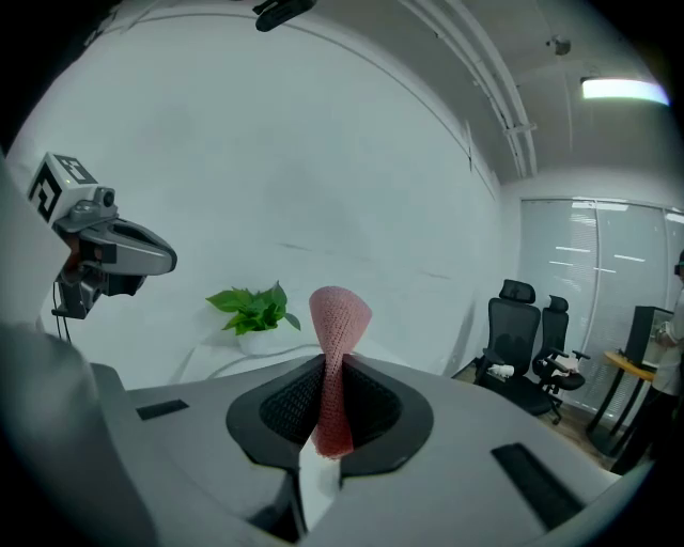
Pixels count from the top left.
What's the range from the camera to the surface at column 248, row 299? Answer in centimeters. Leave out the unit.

37.0

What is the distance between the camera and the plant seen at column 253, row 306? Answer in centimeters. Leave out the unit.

35.3

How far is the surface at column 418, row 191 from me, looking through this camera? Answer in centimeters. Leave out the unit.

68.1

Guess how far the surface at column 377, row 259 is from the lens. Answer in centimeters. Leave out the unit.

61.1

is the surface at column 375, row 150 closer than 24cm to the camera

No.

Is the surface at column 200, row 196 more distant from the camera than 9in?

Yes.

